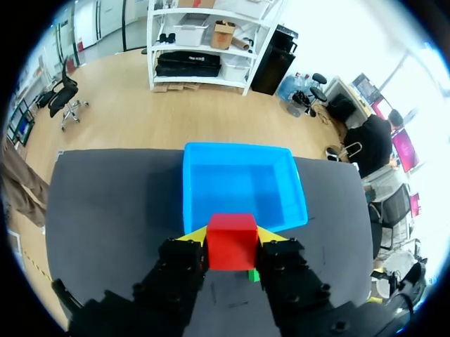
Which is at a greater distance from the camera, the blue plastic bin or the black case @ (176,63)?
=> black case
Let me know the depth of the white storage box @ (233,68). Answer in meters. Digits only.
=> 1.280
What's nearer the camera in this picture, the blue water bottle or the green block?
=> green block
